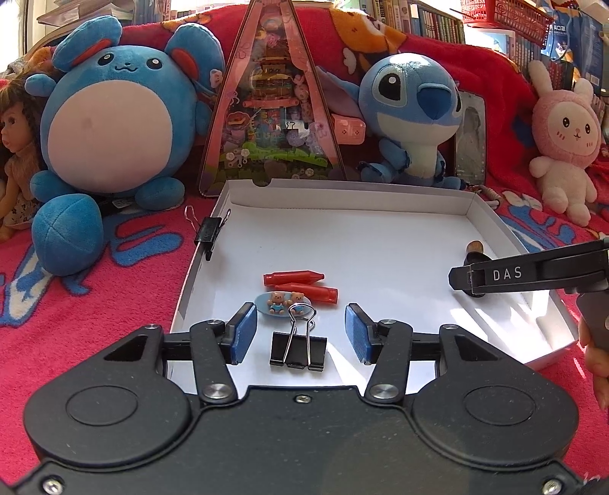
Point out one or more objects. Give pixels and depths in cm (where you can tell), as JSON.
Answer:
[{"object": "pink rabbit plush", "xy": [563, 144]}, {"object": "doll", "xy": [15, 152]}, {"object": "black binder clip", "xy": [298, 348], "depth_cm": 16.1}, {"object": "pink triangular toy box", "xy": [272, 102], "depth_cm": 29.0}, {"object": "red blanket", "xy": [95, 305], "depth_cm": 18.0}, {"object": "white tray", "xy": [381, 236], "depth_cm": 27.5}]

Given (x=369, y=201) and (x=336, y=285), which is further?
(x=369, y=201)

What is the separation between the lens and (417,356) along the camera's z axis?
9.1cm

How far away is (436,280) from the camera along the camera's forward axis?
0.752ft

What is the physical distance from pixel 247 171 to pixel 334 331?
215mm

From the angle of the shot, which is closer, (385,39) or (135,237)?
(135,237)

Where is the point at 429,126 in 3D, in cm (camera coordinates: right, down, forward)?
(14.9, -13.3, 29.1)

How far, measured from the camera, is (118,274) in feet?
0.686

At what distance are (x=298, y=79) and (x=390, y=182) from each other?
0.163m

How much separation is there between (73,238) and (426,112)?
0.381 metres

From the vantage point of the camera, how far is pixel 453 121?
11.62 inches

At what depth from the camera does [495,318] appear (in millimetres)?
196

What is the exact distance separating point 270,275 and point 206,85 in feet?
0.755

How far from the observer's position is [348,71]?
0.350 metres

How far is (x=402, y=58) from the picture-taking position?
10.79 inches

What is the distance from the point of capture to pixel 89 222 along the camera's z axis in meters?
0.203

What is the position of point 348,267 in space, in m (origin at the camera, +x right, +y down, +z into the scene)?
(0.039, 0.023, 0.237)

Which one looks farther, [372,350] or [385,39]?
[385,39]
